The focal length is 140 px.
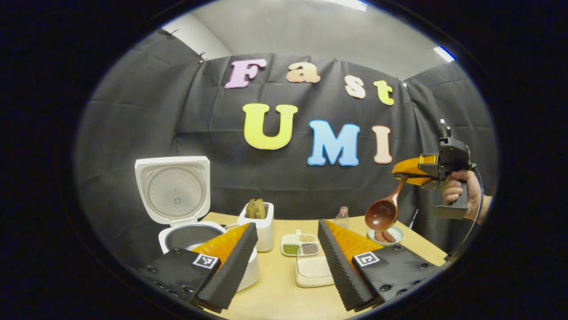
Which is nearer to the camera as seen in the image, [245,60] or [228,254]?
[228,254]

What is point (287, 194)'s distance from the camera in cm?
93.5

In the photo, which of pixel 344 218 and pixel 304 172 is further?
pixel 304 172

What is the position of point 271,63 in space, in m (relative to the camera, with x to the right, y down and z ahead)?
(-0.110, -0.911, 0.880)

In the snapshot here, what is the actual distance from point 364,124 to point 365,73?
0.60 m

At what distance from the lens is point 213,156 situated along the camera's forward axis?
892 mm

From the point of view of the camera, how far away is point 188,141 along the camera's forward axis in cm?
86.3

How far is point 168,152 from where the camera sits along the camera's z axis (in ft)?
2.51

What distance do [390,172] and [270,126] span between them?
102.5 centimetres

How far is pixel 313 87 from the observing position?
89.3 cm

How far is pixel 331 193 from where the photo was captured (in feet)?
3.06

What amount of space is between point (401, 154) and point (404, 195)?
46.6cm

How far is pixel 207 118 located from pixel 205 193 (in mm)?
704

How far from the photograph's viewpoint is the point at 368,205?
93.5cm

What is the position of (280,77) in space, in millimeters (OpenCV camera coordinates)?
(-36, -730, 890)

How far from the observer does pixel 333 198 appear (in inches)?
36.82

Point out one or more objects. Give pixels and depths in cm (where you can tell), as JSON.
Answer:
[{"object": "rice cooker", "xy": [186, 231], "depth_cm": 36.0}, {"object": "wooden spoon", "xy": [384, 209]}]

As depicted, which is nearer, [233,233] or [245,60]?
[233,233]
